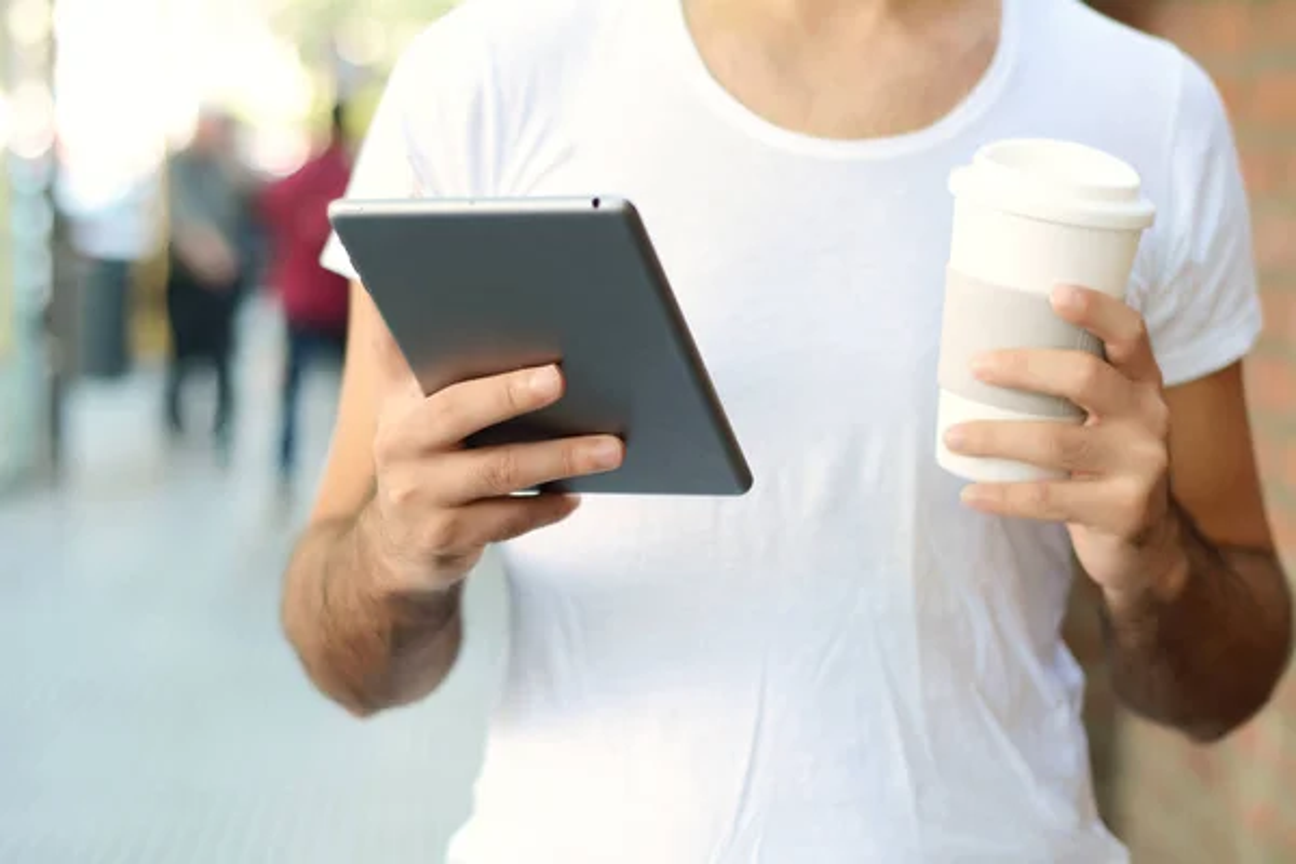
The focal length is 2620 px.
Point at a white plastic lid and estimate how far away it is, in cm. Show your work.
Position in the image: (1057, 184)
Edge pixels: (955, 169), (1154, 206)
Apparent span = sqrt((1154 - 955)^2 + (206 - 169)^2) = 202 px
Physical span ≈ 9.1 cm
Depth = focal length * physical span / apparent span = 2620 * 9.1 / 202 = 118.0 cm
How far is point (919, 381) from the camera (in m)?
1.318
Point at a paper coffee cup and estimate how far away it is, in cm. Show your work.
Position in the image: (1020, 275)
Edge pixels: (964, 478), (1072, 145)
Apparent span = sqrt((1072 - 964)^2 + (478 - 145)^2) = 350 px
Physical span ≈ 15.7 cm
Depth = focal length * physical span / apparent span = 2620 * 15.7 / 350 = 117.5 cm
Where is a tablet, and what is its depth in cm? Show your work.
Position in the image: (551, 316)
Edge pixels: (335, 204), (750, 471)
Apparent span = sqrt((750 - 335)^2 + (471 - 204)^2) = 493 px
Physical span ≈ 21.5 cm
Depth = focal length * physical span / apparent span = 2620 * 21.5 / 493 = 114.3 cm
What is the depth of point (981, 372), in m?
1.173
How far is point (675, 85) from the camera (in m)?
1.335
